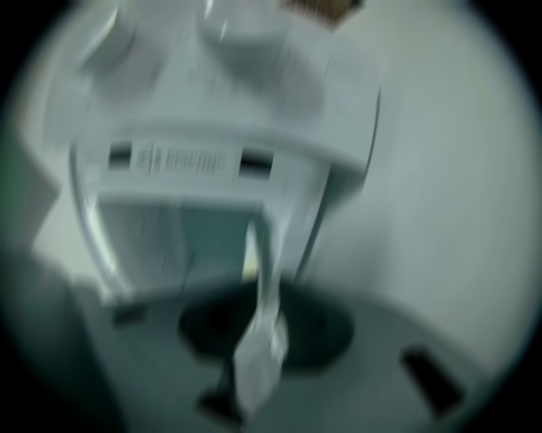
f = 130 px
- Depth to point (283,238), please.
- 12.6 cm
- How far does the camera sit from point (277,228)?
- 13.8 cm
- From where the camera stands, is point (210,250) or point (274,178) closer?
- point (274,178)
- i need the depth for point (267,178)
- 9.3 cm
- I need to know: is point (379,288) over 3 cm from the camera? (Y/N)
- Y
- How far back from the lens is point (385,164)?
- 6.8 cm
